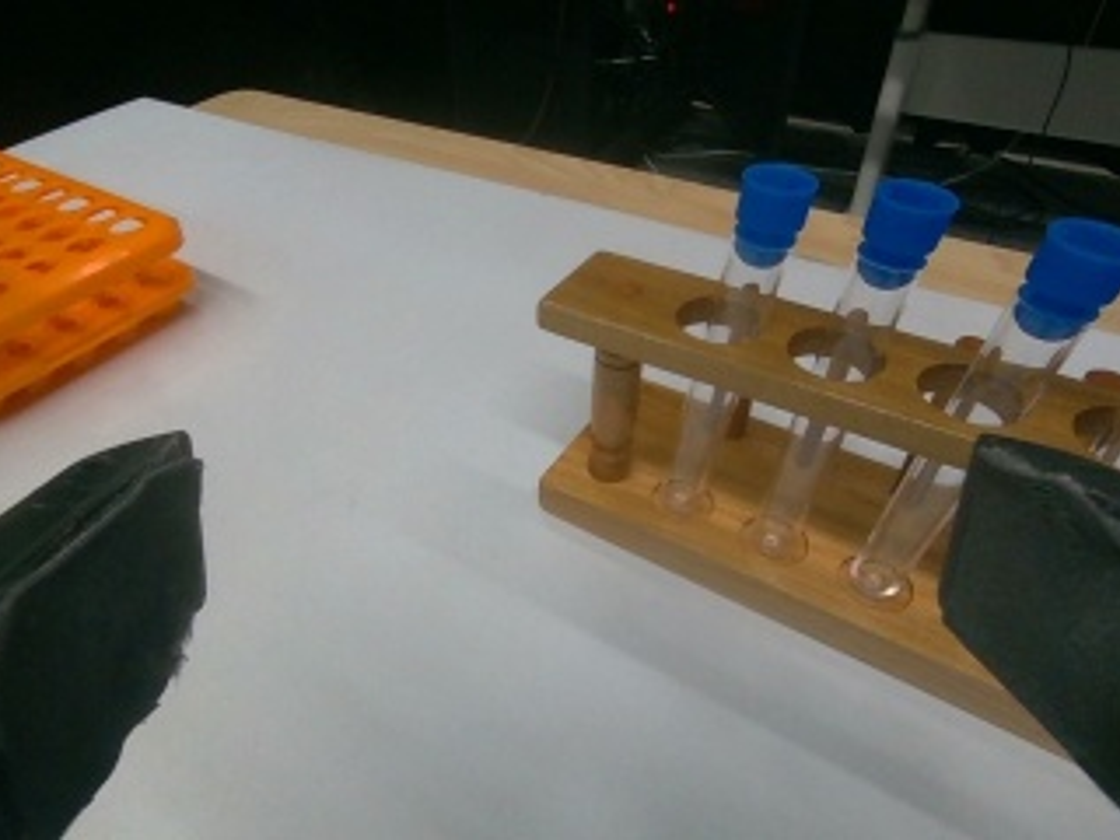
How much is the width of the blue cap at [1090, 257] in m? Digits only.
0.015
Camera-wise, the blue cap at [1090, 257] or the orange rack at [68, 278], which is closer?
blue cap
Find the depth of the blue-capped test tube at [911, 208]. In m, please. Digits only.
0.155
